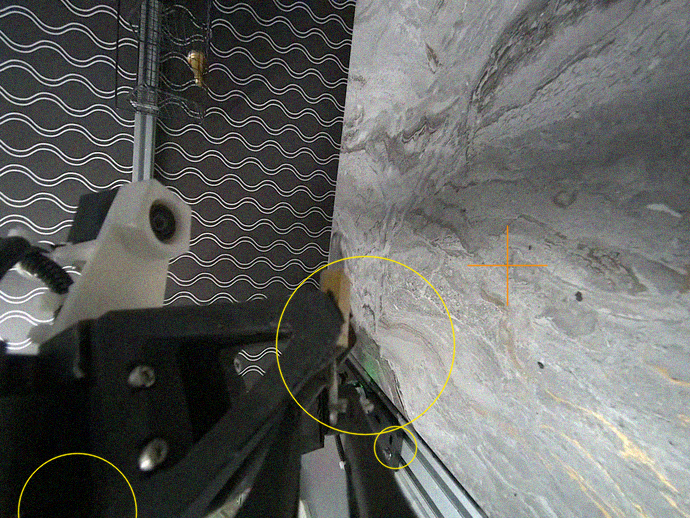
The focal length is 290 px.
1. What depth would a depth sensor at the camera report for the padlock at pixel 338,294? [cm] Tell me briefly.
About 9.9 centimeters from the camera.
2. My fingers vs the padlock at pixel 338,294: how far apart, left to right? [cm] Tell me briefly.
Close to 0.6 centimeters right.
